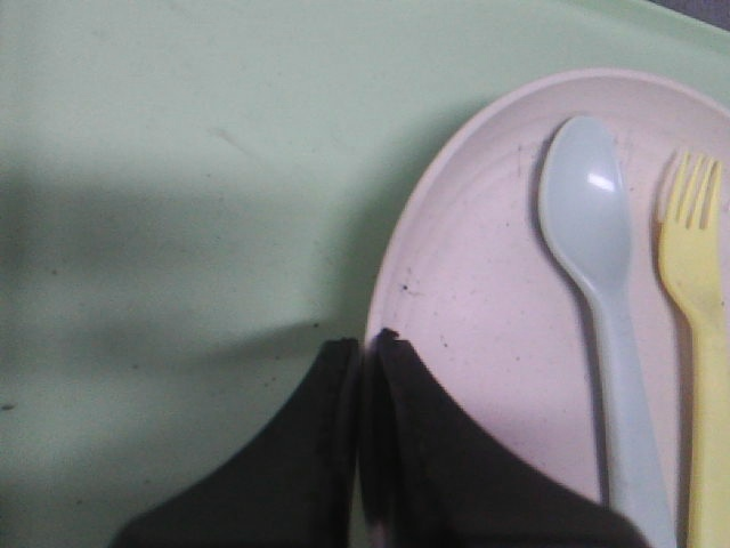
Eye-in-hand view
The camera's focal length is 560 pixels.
Quick sanity check: point column 354, row 73 more than 9 centimetres out from the camera?

yes

Quick one: depth of point column 413, row 19?

Roughly 19.8 centimetres from the viewpoint.

Point column 188, row 425 vs point column 508, row 470, which is nearer the lens?

Point column 508, row 470 is the nearer one.

How far off is point column 157, row 179 from whoever took this picture?

It's roughly 14.0 centimetres from the lens.

what depth is point column 107, row 435 at

Around 12.0 centimetres.

Estimate the distance from the camera to point column 227, row 128.

Maybe 15.3 centimetres.

What's the length of the vector from point column 354, row 73 to point column 508, row 470?

Close to 13.8 centimetres.

